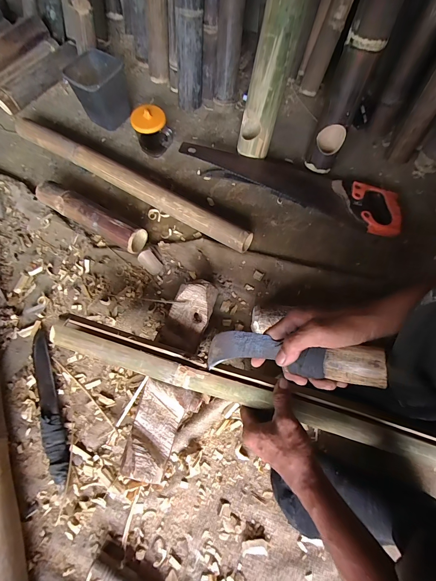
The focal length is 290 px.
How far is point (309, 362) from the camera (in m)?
0.362
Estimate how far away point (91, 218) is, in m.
0.606
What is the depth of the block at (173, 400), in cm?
50.4
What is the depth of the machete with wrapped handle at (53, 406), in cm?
50.8
